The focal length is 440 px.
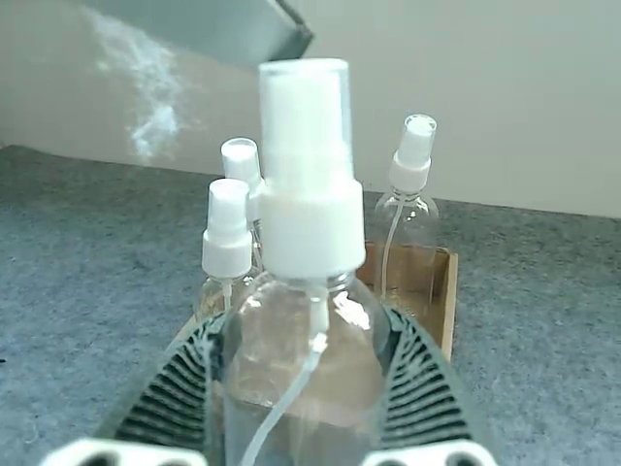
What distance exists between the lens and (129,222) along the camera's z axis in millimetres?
459

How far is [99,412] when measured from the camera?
0.263 meters

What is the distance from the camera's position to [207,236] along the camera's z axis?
195 millimetres

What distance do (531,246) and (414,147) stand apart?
205mm

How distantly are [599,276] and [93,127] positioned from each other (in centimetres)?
60.0

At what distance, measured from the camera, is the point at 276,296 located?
0.106 m

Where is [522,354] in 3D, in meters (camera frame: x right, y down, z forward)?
(0.130, 0.078, 0.283)

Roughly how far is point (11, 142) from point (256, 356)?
730mm

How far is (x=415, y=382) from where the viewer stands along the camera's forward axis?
0.093m

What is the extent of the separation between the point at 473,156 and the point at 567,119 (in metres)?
0.084

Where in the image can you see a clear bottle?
(302,358)

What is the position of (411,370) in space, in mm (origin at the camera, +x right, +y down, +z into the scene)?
(20, 30, 96)

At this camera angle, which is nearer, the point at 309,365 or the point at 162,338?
the point at 309,365

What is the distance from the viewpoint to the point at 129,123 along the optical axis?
561mm

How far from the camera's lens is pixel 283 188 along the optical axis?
96 mm

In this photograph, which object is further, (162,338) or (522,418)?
(162,338)

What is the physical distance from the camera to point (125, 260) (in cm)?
39.9
